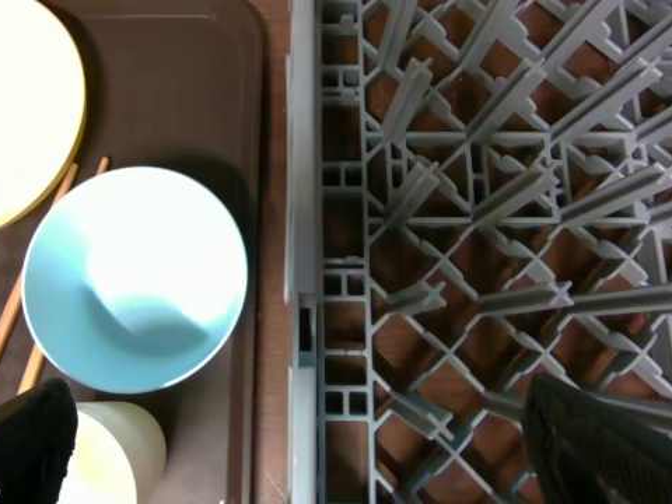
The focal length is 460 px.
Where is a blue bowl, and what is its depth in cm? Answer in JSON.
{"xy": [133, 282], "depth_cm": 28.1}
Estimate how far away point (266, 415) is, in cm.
26.6
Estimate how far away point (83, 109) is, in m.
0.290
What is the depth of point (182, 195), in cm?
25.7
